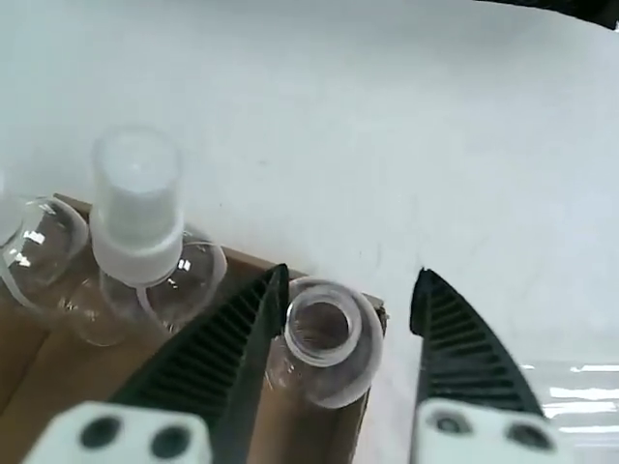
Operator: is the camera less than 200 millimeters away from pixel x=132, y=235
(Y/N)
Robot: Y
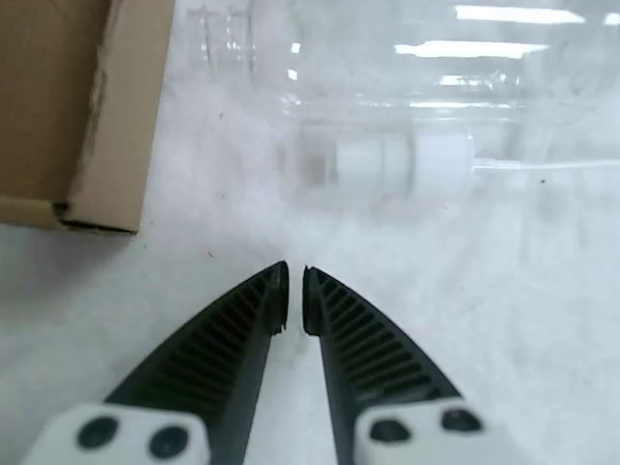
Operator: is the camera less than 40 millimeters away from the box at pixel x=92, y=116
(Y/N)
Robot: N
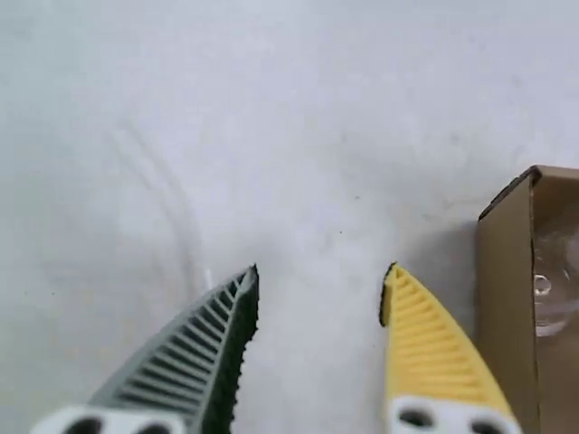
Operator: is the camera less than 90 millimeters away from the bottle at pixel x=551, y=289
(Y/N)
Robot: N
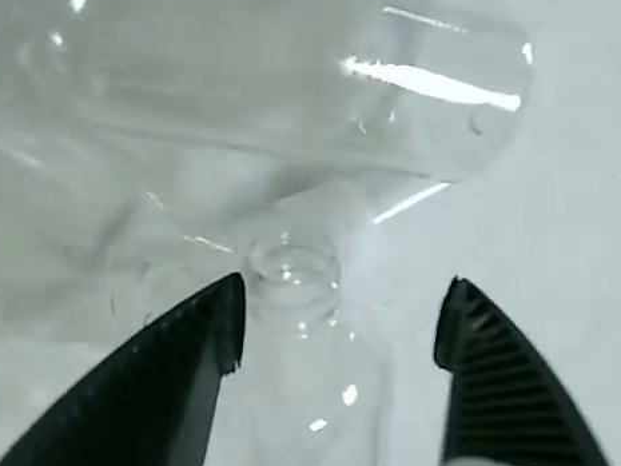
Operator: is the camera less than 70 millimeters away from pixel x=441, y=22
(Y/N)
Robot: N
